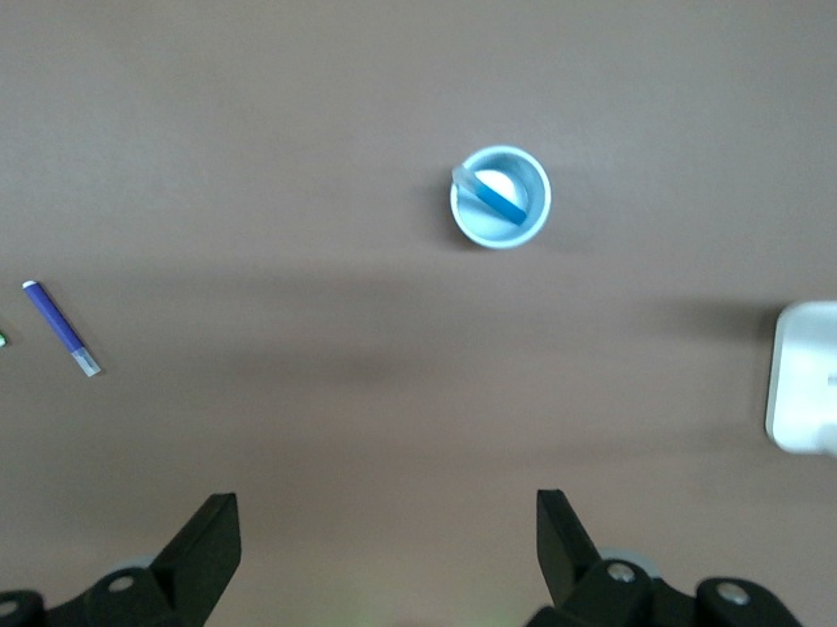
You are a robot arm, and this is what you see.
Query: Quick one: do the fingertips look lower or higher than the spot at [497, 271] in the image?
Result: In the image, the fingertips appear lower than the spot at [497, 271].
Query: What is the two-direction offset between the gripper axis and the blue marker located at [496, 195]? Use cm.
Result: To line the gripper up with the blue marker located at [496, 195] in its own frame, it should move 8.9 cm right and 13.9 cm up.
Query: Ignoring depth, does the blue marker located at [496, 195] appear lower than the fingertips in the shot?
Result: No.
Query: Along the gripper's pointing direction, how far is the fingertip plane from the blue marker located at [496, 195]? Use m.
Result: Looks like 0.358 m.
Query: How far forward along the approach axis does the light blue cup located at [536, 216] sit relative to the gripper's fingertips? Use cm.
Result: Roughly 32.6 cm.
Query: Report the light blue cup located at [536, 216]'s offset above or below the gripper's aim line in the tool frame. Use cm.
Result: The TCP, moving up or down in the gripper's frame to center on the light blue cup located at [536, 216], needs to go 11.6 cm up.
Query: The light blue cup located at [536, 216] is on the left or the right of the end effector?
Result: For the light blue cup located at [536, 216], it's right.
